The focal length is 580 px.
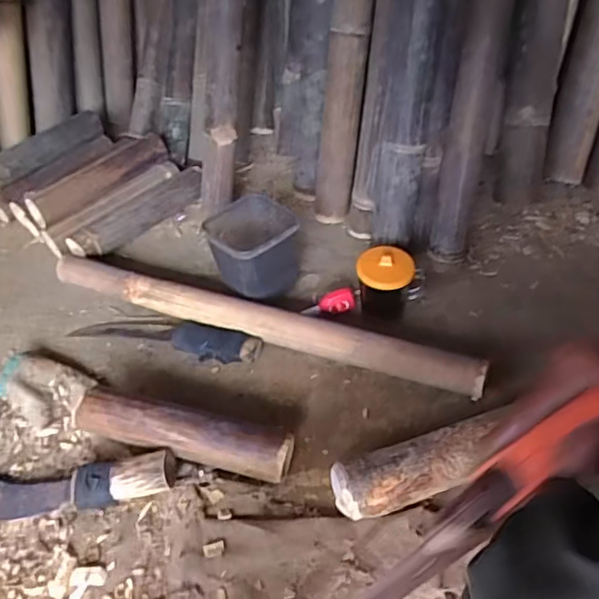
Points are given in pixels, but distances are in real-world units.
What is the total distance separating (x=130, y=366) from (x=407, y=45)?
1.851ft

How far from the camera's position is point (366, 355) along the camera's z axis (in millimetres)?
714

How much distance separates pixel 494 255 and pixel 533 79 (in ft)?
0.970

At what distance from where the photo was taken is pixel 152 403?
0.680 meters

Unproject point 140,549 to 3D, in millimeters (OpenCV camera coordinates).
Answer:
(-170, 267, 614)

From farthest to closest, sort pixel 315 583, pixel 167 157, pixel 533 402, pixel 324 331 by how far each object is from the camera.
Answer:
pixel 167 157
pixel 324 331
pixel 315 583
pixel 533 402

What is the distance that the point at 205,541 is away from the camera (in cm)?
60.1

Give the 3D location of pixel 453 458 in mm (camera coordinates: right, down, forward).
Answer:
(162, 168, 608)

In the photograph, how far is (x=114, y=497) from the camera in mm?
628

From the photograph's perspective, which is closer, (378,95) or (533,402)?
(533,402)

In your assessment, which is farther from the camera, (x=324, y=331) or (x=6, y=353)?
(x=6, y=353)

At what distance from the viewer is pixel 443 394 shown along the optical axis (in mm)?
729

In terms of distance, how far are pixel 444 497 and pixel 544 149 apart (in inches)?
24.02

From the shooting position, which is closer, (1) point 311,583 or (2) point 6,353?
(1) point 311,583

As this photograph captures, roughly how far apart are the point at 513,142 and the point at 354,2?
34.4 centimetres

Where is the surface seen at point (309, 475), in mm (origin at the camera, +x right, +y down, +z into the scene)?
(12, 205, 668)

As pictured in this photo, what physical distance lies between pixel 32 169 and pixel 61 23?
0.299 meters

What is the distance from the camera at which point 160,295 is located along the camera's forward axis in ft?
2.743

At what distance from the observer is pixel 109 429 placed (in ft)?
2.228

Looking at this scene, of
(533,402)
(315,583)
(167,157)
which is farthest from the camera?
(167,157)

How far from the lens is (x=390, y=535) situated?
1.960ft

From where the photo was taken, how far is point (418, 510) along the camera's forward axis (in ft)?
1.996

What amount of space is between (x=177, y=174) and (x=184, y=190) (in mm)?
40
